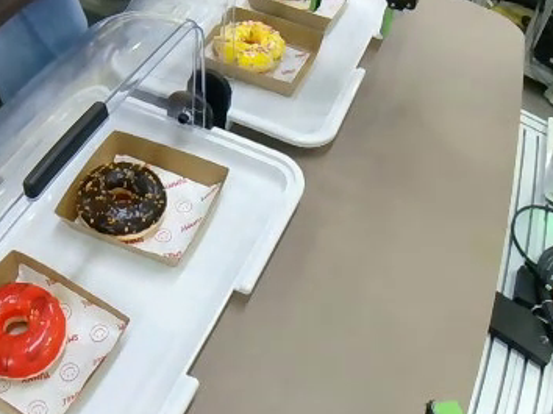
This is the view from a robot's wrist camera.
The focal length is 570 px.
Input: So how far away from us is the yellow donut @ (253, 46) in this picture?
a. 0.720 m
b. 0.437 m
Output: a. 0.720 m
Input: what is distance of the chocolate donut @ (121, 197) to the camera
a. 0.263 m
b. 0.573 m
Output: b. 0.573 m
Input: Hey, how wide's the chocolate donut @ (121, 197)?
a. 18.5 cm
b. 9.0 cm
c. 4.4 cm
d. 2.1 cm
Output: b. 9.0 cm
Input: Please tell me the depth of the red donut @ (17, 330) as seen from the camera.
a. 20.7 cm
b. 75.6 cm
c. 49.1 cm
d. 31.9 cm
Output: c. 49.1 cm
